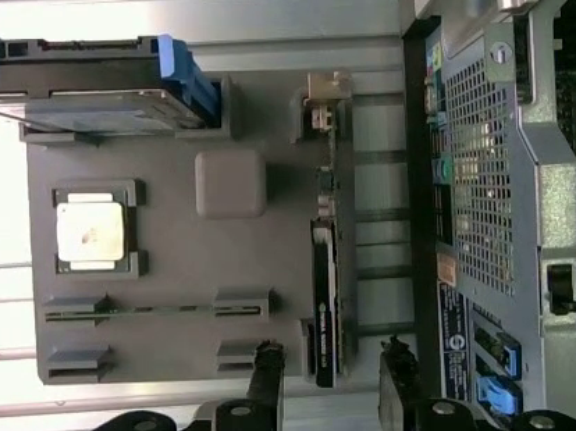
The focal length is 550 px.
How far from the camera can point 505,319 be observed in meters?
0.247

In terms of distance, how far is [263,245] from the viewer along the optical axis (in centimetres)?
37.3

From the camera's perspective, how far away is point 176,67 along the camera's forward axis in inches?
8.30

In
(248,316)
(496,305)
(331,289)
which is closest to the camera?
(496,305)

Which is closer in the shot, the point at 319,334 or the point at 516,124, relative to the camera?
the point at 516,124

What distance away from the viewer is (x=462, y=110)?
0.949ft

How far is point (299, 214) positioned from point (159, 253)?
0.321 ft

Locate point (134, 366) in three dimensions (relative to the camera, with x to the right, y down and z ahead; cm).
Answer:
(-10.4, 10.2, 37.6)

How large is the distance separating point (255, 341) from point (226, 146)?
0.132 meters

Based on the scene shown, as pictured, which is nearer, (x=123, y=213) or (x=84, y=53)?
(x=84, y=53)

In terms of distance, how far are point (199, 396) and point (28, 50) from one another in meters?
0.258

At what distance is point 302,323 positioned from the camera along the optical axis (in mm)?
368

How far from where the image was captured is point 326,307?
0.299 metres

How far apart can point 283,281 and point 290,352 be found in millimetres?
49

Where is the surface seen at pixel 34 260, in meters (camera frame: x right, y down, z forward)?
(-0.169, 0.030, 0.371)

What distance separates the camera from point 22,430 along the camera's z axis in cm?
38.9

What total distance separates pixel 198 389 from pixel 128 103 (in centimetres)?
22.2

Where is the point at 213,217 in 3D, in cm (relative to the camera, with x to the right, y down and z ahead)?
(-3.1, 0.1, 23.3)

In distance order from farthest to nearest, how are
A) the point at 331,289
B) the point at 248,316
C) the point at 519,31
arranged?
1. the point at 248,316
2. the point at 331,289
3. the point at 519,31

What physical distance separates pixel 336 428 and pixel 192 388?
10.4 cm

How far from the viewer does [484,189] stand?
26.6 centimetres

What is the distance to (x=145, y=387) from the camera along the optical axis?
38.4 cm

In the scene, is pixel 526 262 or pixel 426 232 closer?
pixel 526 262
